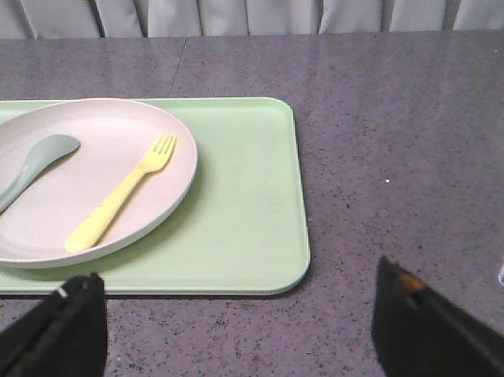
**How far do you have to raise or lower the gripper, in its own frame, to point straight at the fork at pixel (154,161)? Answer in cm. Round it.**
The up/down move of the end effector in its own frame that lines it up with the fork at pixel (154,161) is 8 centimetres down.

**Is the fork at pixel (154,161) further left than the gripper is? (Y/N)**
Y

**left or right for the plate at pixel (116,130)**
To reach the plate at pixel (116,130), the hand has to go left.

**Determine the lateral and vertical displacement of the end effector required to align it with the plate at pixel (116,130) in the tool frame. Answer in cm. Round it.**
The in-plane displacement from the gripper axis to the plate at pixel (116,130) amounts to 12 centimetres left and 6 centimetres down.

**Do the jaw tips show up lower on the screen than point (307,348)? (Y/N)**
N.

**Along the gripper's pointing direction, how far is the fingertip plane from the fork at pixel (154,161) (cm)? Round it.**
Along where the gripper points, the separation between its tips and the fork at pixel (154,161) is 34 centimetres.

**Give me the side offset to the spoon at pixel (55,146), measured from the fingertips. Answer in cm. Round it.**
To line the gripper up with the spoon at pixel (55,146), it needs to move 17 centimetres left.

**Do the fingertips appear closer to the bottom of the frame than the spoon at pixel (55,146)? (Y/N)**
Y.

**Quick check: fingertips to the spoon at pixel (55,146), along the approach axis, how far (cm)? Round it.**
The spoon at pixel (55,146) lies ahead of the gripper tips, along the gripper axis, by 35 centimetres.

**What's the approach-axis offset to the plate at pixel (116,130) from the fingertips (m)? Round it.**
The remaining forward travel before the fingers are even with the plate at pixel (116,130) is 0.39 metres.

